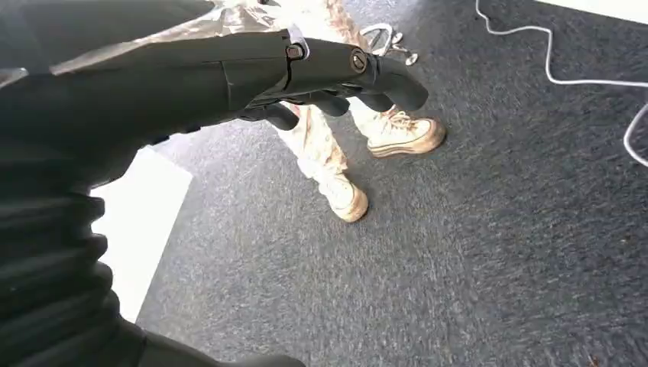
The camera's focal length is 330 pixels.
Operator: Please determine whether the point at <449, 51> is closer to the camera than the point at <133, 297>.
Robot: yes
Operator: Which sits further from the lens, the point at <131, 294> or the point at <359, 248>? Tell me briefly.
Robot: Farther: the point at <131, 294>
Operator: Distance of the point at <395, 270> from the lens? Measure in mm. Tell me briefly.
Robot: Approximately 728 millimeters.
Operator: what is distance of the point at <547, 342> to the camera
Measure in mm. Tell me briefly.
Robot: Looks like 491 millimeters.
